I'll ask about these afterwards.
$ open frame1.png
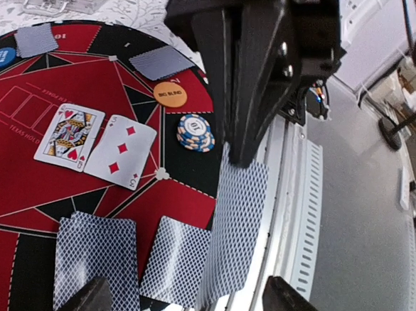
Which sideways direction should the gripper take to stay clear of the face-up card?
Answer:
right
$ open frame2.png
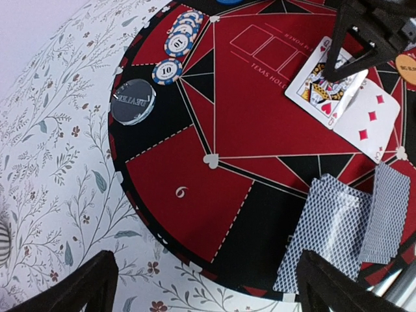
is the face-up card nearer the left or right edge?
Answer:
right
